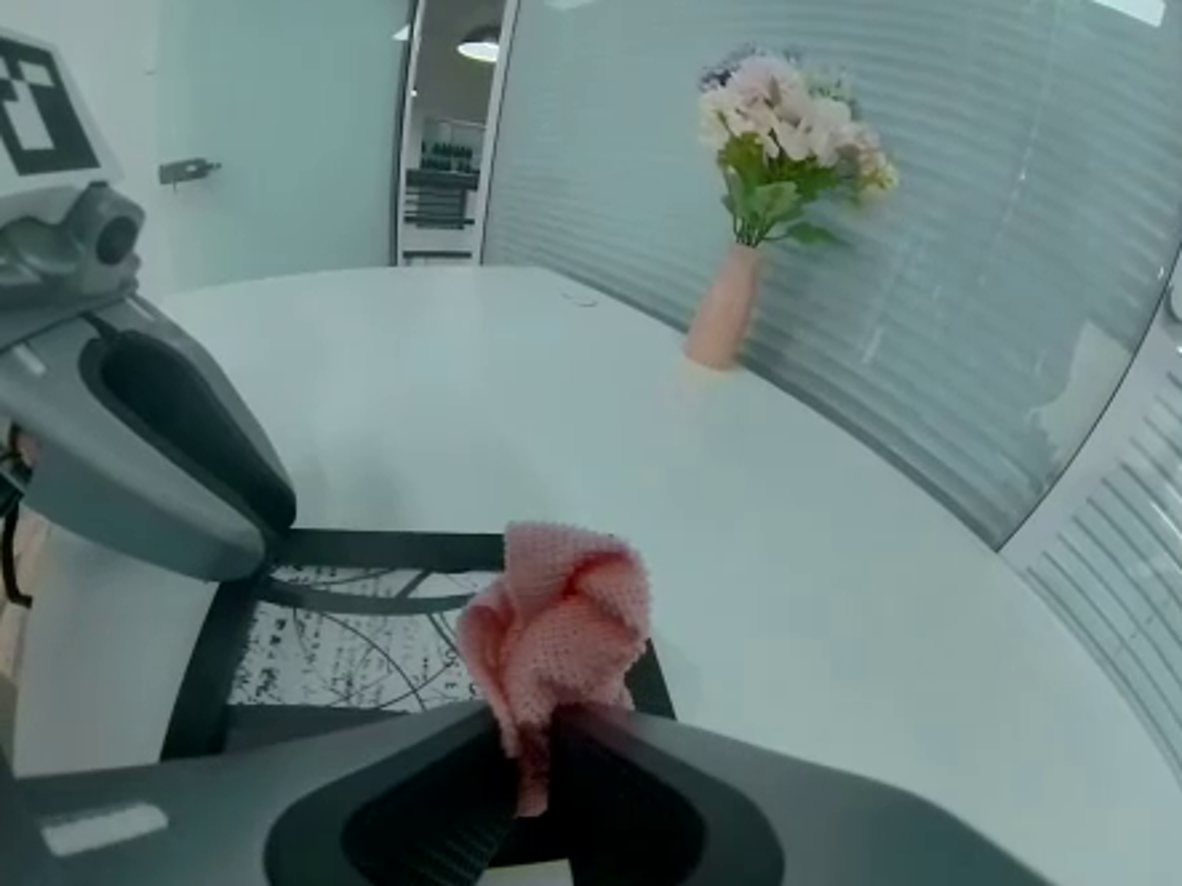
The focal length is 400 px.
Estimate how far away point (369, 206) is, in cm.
136.6
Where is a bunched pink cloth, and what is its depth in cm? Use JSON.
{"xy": [561, 617], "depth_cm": 8.6}
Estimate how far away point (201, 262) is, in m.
1.13
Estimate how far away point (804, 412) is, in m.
0.36
